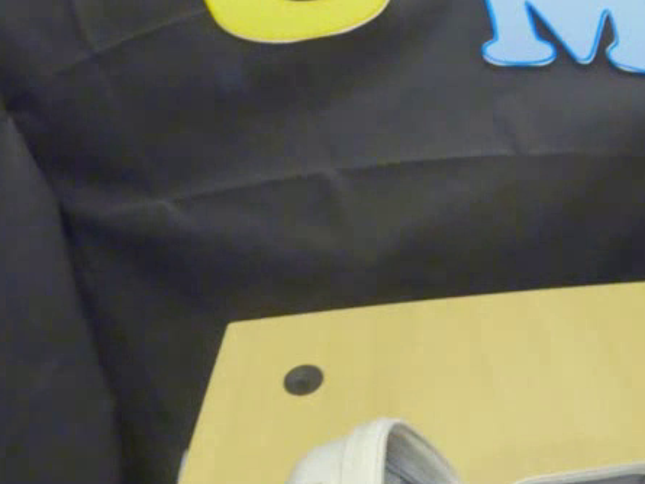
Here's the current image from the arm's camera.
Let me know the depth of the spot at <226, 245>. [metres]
approx. 1.058 m
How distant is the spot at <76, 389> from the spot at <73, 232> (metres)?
approx. 0.458 m
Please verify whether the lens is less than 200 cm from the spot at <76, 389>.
yes
